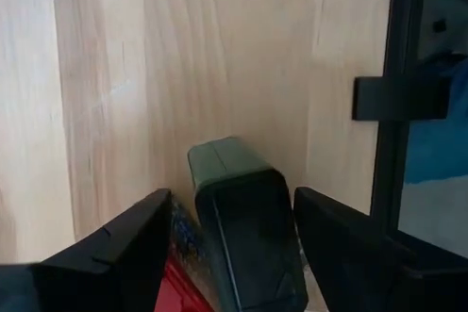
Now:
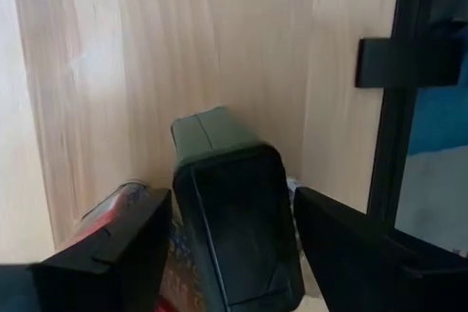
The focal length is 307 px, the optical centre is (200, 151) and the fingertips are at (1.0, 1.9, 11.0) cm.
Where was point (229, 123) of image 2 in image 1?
[241, 152]
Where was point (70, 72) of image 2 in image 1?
[100, 105]
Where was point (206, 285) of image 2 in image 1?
[222, 290]
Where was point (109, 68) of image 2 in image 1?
[134, 103]
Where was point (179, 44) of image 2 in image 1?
[196, 84]
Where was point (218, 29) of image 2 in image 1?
[230, 71]
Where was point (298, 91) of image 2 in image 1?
[301, 123]
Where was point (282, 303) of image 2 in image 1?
[289, 309]
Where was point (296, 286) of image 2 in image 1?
[301, 293]
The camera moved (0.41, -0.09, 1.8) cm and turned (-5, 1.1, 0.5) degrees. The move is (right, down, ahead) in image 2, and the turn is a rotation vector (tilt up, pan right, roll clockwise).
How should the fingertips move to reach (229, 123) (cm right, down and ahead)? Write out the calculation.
Match in image 1: (241, 152)
Lens distortion: small
With the camera's turn undone = (241, 152) rotated by (5, -1.1, -0.5) degrees = (235, 125)
Parallax in x = 235 - 229 = 6 px, too small to triangulate
Depth ≈ 11.5 cm
Right of the camera = (x - centre x) * depth / focal length = (229 - 200) * 11.5 / 307 = 1.1 cm
Down from the camera = (y - centre y) * depth / focal length = (123 - 151) * 11.5 / 307 = -1.0 cm
From the fingertips = (right, down, depth) - fingertips = (1.1, -1.0, 11.5) - (1.0, 1.9, 11.0) = (0.1, -2.9, 0.5) cm
If I closed now, would that point be between the fingertips? no
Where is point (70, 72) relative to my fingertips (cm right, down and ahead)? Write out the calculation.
Match in image 1: (100, 105)
Lens distortion: small
With the camera's turn undone = (100, 105) rotated by (5, -1.1, -0.5) degrees = (91, 78)
Parallax in x = 91 - 70 = 21 px
Pixels from centre = 91 - 200 = -109 px
Depth = (focal length * move right - pixels from centre * move ahead) / parallax = (307 * 0.41 - (-109) * 1.8) / 21 = (125.87 - (-196.2)) / 21 = 322.07 / 21 = 15.3 cm
Right of the camera = (x - centre x) * depth / focal length = (70 - 200) * 15.3 / 307 = -6.5 cm
Down from the camera = (y - centre y) * depth / focal length = (72 - 151) * 15.3 / 307 = -3.9 cm
From the fingertips = (right, down, depth) - fingertips = (-6.5, -3.9, 15.3) - (1.0, 1.9, 11.0) = (-7.5, -5.8, 4.3) cm
If I closed now, would that point be between the fingertips? no
